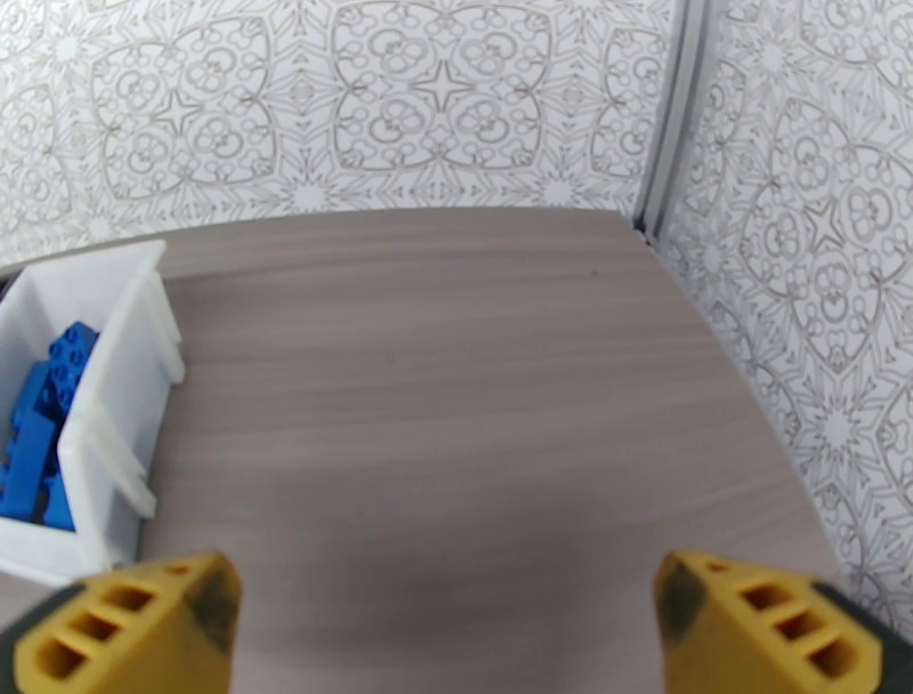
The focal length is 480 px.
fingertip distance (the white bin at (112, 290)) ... 0.26 meters
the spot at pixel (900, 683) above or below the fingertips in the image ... below
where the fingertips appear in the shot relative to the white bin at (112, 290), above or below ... below
